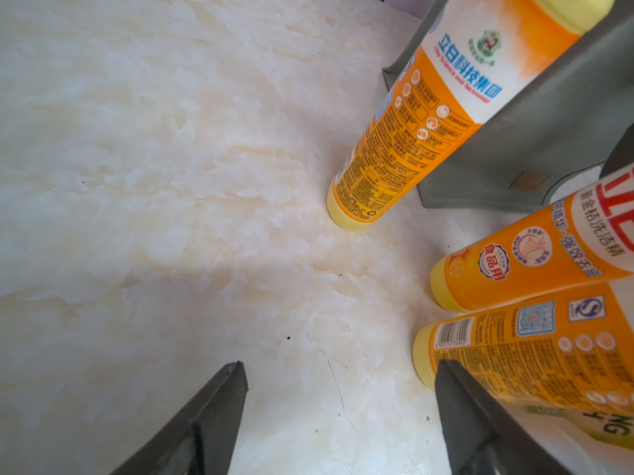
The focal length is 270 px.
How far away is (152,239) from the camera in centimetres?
19.1

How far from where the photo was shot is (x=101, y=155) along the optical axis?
201 mm

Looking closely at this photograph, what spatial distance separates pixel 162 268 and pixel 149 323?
3.3 centimetres

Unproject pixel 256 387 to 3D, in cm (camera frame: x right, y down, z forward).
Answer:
(-3.7, 9.0, 17.8)

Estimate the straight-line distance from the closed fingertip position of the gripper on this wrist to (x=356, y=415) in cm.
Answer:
11.9

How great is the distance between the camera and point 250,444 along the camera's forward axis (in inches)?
6.57

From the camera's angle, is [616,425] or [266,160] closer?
[616,425]

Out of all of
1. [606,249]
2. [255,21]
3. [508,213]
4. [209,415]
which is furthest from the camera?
[508,213]

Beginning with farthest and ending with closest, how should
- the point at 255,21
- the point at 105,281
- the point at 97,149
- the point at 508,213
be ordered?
the point at 508,213 → the point at 255,21 → the point at 97,149 → the point at 105,281

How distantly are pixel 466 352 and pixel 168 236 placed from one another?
0.702 feet

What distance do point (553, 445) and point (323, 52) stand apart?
409mm

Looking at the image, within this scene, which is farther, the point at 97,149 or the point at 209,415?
the point at 97,149

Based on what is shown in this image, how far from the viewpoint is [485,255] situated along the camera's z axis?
195 mm

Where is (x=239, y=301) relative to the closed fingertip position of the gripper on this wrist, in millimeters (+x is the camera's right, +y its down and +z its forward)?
(-62, -5, 97)

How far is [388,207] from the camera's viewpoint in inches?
8.15

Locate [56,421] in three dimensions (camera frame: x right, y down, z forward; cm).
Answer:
(-12.9, 8.6, 14.7)

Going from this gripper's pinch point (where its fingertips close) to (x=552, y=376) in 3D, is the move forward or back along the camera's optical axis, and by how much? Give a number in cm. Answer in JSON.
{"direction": "forward", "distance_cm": 2.5}

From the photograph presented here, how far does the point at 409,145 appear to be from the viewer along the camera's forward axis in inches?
5.92

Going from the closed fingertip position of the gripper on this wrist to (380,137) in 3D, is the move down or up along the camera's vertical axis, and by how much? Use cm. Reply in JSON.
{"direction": "up", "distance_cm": 10.7}

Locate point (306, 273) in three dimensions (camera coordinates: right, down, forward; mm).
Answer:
(-7, 27, 217)

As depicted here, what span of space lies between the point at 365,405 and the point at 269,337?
84 mm

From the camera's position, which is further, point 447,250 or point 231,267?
point 447,250

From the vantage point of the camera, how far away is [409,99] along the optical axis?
0.451 feet

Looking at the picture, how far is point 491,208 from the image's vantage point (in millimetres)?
334

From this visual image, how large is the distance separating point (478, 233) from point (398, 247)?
12.5cm

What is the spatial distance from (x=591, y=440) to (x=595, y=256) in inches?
3.69

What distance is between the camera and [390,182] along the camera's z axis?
0.177 m
